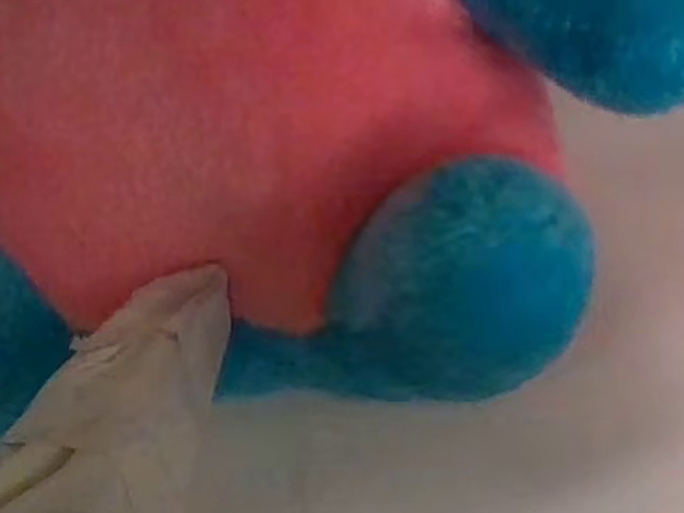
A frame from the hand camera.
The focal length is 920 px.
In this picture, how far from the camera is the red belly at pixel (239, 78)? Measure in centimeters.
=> The depth is 14.5 centimeters.
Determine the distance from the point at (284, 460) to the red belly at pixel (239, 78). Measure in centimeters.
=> Somewhere around 7.4 centimeters.
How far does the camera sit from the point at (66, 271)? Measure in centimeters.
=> It's about 15.0 centimeters away.
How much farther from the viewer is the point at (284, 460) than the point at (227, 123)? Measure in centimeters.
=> Something like 3.3 centimeters.
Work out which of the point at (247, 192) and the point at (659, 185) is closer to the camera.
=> The point at (247, 192) is in front.
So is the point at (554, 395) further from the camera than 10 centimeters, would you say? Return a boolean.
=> True
